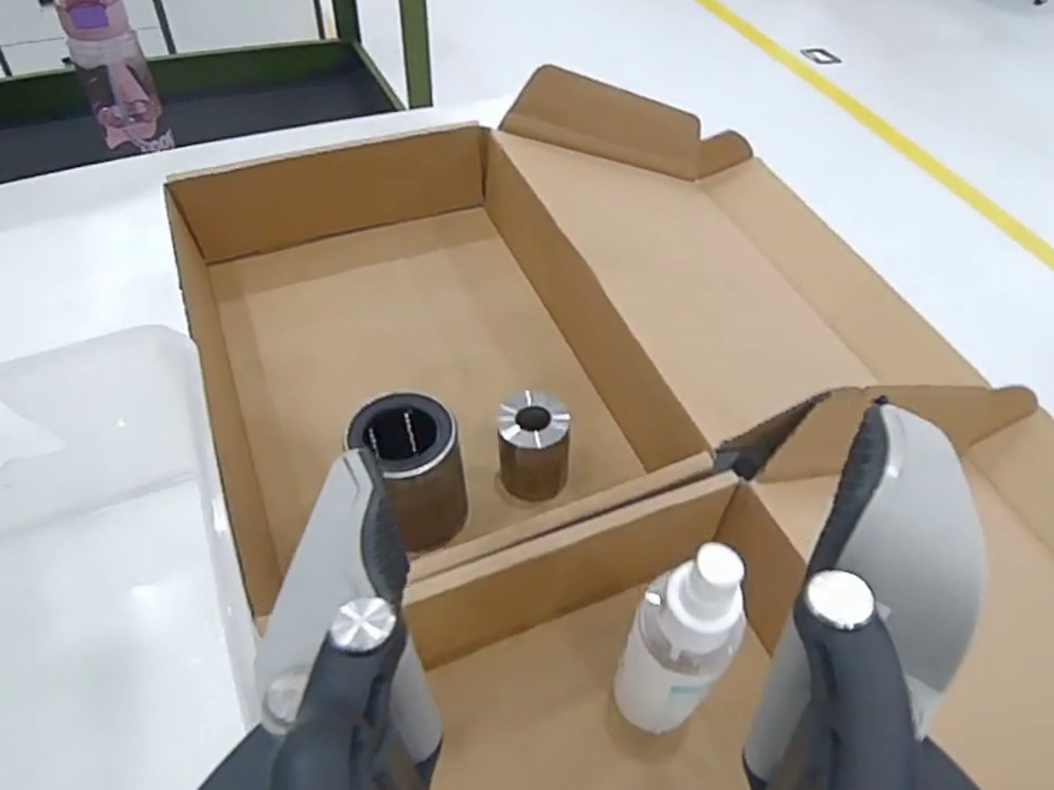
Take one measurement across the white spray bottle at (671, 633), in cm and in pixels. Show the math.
Physical size ≈ 3.9 cm
Edges: (633, 621), (735, 655)
Size in pixels = √((735 − 633)² + (655 − 621)²) = 108 px
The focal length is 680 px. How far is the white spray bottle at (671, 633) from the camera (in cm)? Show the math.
Depth = focal length × physical size / size in pixels = 680 × 3.9 / 108 = 24.6 cm
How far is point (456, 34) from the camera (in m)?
2.035
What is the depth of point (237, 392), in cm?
40.1
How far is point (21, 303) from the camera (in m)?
0.430
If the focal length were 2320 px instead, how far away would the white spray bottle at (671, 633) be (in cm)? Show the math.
Depth = focal length × physical size / size in pixels = 2320 × 3.9 / 108 = 83.8 cm
